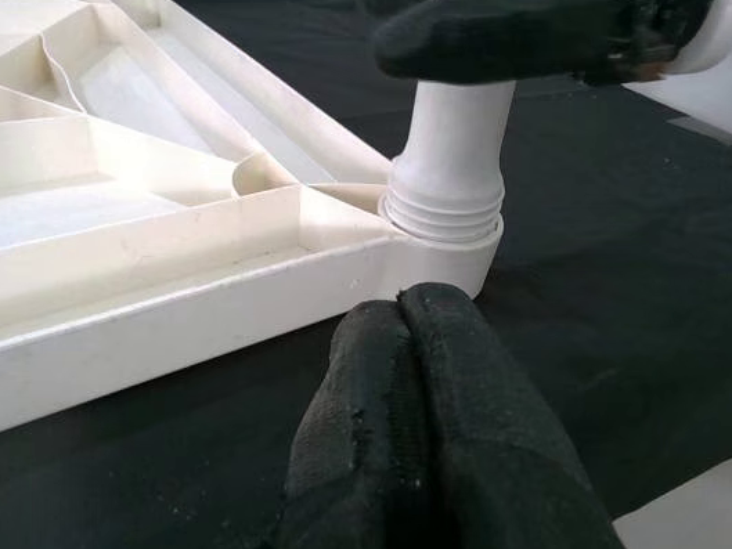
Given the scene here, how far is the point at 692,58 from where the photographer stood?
162 millimetres

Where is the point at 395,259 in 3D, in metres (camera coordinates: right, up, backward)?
(0.011, 0.006, -0.222)

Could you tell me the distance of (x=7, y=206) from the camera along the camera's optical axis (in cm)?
26.9

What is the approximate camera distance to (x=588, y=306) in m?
0.277

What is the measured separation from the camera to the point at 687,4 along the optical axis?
0.149m

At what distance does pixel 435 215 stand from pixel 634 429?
0.125m

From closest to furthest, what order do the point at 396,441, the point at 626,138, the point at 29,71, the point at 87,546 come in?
the point at 396,441 → the point at 87,546 → the point at 29,71 → the point at 626,138

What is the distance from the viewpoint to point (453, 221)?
21.2cm

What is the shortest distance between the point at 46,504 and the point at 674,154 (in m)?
0.484

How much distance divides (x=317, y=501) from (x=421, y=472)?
0.037ft

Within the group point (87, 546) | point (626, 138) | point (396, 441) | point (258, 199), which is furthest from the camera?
point (626, 138)

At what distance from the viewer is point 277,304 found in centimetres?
20.6

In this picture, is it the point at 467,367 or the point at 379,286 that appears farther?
the point at 379,286

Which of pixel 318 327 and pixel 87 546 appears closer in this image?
pixel 87 546

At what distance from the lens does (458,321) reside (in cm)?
8.0

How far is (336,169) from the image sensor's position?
0.986ft

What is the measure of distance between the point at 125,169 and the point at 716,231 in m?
0.351

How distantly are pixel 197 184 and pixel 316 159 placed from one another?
7.5 cm

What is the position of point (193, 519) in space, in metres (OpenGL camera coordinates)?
(-0.052, -0.073, -0.171)

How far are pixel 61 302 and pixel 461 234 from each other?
15.1 cm

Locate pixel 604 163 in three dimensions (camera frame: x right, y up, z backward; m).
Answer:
(0.181, 0.085, -0.427)

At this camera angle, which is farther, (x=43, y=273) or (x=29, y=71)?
(x=29, y=71)

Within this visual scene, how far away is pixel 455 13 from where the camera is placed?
0.149m
